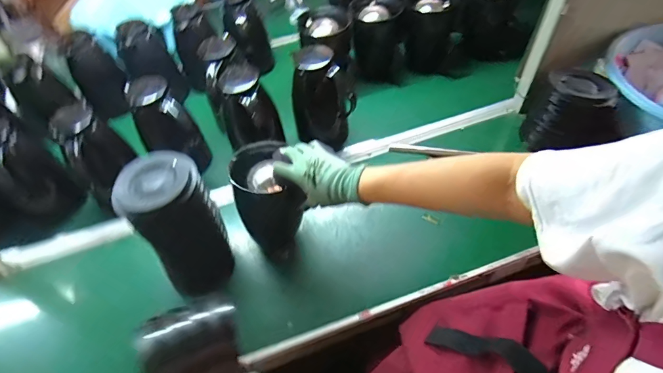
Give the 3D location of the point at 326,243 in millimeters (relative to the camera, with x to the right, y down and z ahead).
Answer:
(-10, 114, 767)

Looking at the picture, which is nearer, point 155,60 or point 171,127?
point 171,127

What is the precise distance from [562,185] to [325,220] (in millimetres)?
487

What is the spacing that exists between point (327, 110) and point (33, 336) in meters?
0.800

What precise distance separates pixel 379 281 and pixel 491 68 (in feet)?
2.097

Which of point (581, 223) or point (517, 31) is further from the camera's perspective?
point (517, 31)

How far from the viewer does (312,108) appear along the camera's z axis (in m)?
0.857

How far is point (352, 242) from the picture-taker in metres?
0.765

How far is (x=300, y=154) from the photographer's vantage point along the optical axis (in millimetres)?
598

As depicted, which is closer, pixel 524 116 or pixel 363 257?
pixel 363 257

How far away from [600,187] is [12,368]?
41.64 inches

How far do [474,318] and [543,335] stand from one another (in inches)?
4.19

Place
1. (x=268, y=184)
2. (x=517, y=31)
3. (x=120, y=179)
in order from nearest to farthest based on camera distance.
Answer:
(x=120, y=179), (x=268, y=184), (x=517, y=31)

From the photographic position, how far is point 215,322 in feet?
1.260

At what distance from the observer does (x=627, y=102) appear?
764 millimetres

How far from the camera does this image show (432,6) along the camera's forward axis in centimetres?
96.5

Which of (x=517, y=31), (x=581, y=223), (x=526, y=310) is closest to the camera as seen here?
(x=581, y=223)

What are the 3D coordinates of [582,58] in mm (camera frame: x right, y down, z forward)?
(718, -367, 1088)

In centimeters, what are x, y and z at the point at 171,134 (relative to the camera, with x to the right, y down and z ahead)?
(-33.2, -10.7, 79.0)

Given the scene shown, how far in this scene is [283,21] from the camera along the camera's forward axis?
1.327m

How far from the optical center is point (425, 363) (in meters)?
0.583

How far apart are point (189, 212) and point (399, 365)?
0.445 metres

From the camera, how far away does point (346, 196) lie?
55.5cm
